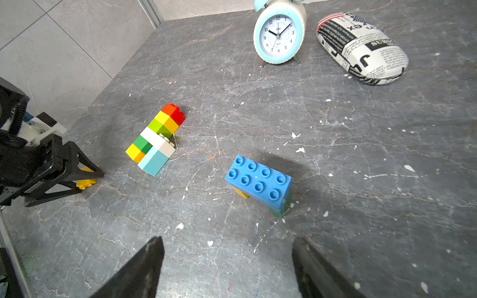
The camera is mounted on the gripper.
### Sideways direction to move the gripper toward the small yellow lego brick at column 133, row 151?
left

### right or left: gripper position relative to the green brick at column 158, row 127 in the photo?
right

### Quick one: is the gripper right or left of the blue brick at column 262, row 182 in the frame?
left

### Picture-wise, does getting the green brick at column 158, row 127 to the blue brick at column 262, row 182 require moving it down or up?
down

